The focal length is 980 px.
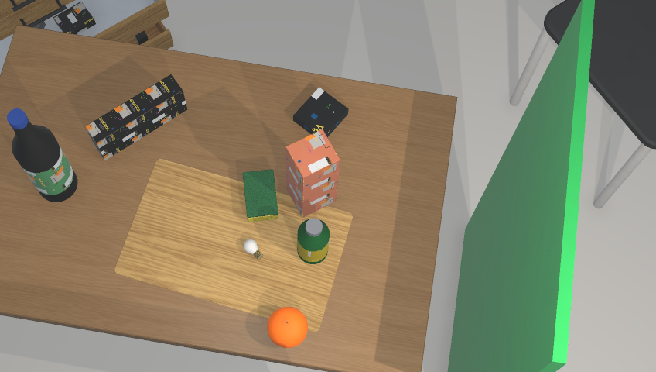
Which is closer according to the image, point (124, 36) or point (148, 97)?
point (148, 97)

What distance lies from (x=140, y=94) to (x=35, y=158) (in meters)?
0.259

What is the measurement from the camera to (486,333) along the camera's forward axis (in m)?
2.031

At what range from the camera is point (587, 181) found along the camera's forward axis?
2779mm

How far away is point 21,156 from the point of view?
168.4 cm

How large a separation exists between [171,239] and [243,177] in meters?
0.179

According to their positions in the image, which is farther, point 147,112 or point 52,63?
point 52,63

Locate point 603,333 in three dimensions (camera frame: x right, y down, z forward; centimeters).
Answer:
(73.4, 39.3, 262.4)

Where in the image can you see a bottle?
[312, 241]

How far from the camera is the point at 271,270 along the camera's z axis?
1833 millimetres

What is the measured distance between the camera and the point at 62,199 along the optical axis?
1.863 meters

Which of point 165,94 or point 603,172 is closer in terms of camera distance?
point 165,94

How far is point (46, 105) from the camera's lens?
6.366 feet

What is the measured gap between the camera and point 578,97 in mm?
1539

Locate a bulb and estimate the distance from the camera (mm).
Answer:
[252, 249], 1824 mm

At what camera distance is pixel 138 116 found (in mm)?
1844

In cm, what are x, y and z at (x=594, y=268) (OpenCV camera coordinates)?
(72.9, 22.5, 268.8)

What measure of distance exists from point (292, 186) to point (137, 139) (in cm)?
33.2

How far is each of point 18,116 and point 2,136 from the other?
338mm
